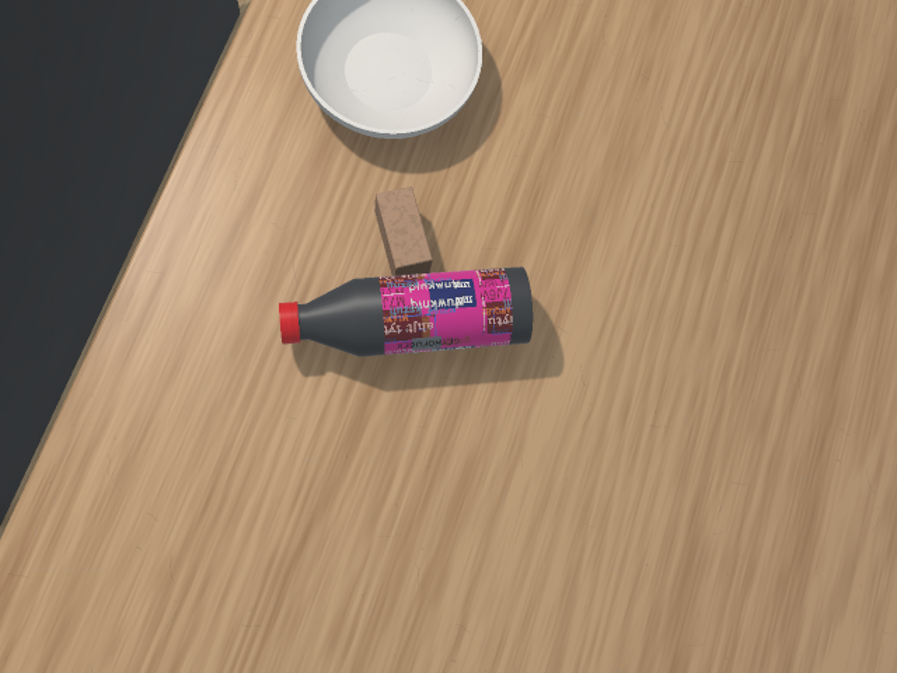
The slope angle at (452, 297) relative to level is 3°.
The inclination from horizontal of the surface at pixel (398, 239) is 0°.
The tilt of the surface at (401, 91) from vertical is 90°.
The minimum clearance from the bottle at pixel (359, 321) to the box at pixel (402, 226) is 0.5 centimeters.
